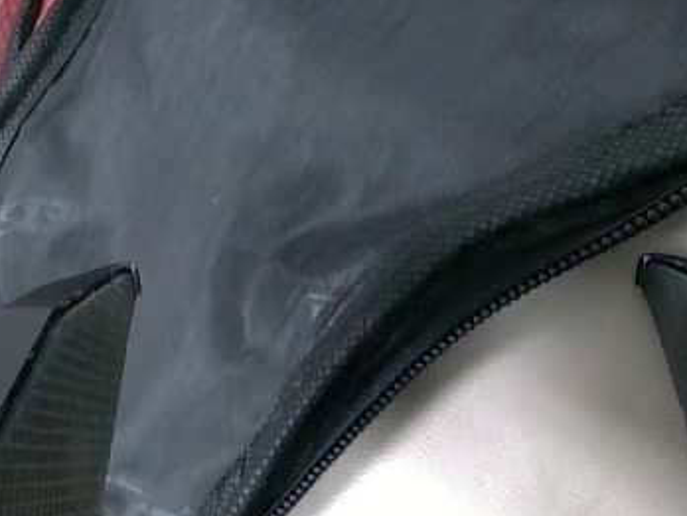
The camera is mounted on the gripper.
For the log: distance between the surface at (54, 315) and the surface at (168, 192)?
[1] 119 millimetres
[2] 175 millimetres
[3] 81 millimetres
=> 3
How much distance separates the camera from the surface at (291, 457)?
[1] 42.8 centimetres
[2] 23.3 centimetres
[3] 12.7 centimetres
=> 3
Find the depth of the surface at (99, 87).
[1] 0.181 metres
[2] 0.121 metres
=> 1
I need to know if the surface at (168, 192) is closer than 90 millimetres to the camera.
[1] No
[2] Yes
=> 1
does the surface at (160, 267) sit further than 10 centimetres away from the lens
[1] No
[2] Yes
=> 2
